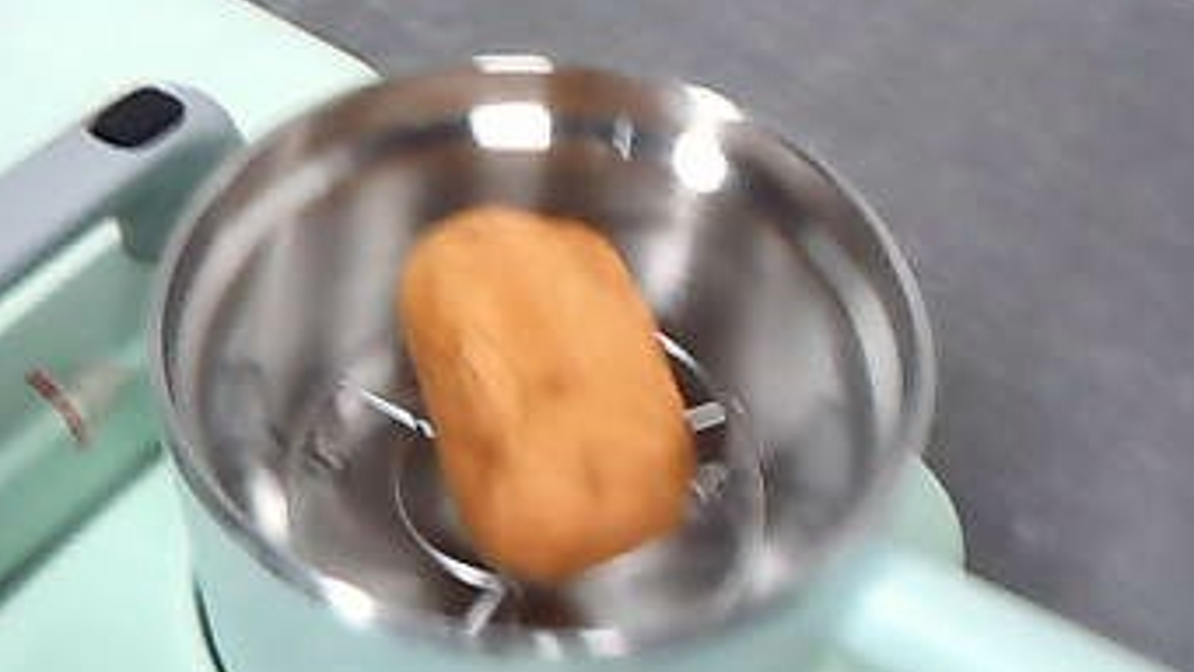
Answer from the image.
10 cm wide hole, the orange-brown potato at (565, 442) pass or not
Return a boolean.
true
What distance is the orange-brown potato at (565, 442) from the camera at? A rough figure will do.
31 cm
